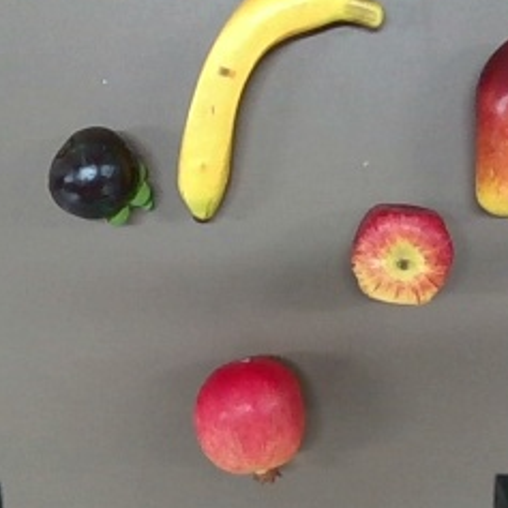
Looking from the camera, should the label 'the pomegranate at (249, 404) is on the right of the apple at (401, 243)' be rejected?
yes
To shove the apple toward the middle of the image, which side of it do you press on, right or left?
right
